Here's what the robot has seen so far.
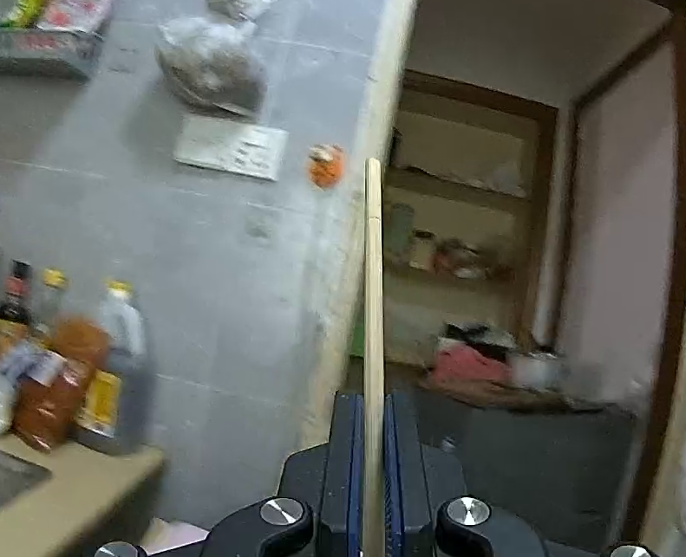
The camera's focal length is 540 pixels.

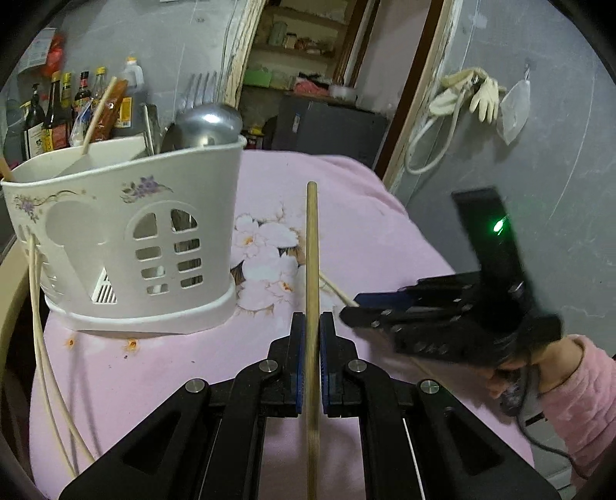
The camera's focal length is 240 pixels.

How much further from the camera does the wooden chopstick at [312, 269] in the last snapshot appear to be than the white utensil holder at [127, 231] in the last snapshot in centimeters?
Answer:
4.8
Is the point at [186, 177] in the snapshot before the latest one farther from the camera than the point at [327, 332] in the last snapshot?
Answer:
yep
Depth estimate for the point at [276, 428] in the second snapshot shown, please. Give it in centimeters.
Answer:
12.1
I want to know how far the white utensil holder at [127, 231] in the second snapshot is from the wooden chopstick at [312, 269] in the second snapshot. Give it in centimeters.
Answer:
10.4
